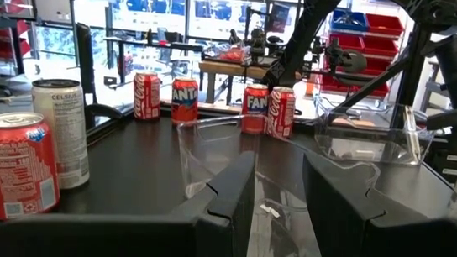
Trimming a strip off just one side edge, which side, left or right, would you crop to cut out the red can at (x=146, y=79) but keep the Coke can at (x=281, y=112)?
Options: left | right
left

Taking error as where the robot ended minus where it should be, in image x increasing rightward: if it should be at the Coke can at (x=281, y=112) but ended at the red can at (x=146, y=79), is the error negative or positive?
Options: negative | positive
negative

